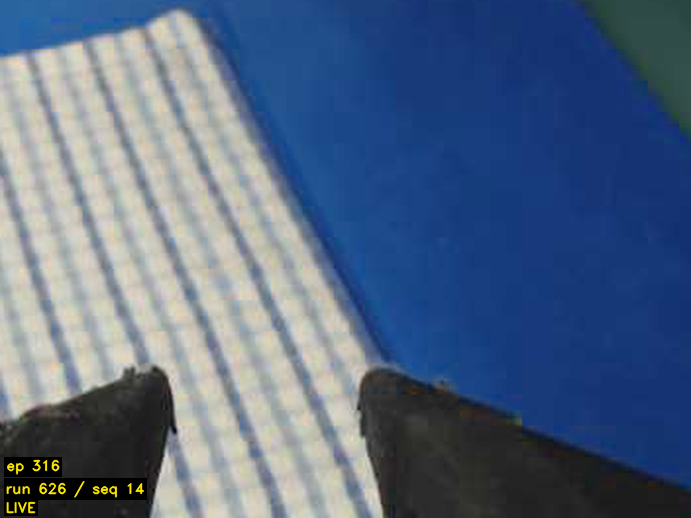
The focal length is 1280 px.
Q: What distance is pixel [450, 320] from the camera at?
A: 48.2 cm, roughly.
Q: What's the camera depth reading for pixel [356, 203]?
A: Roughly 52.2 cm.
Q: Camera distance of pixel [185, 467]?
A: Estimated at 42.8 cm.
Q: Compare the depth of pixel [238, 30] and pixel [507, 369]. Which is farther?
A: That would be pixel [238, 30].
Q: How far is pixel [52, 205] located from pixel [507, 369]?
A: Approximately 19.2 cm.
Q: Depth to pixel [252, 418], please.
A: It's about 44.3 cm away.
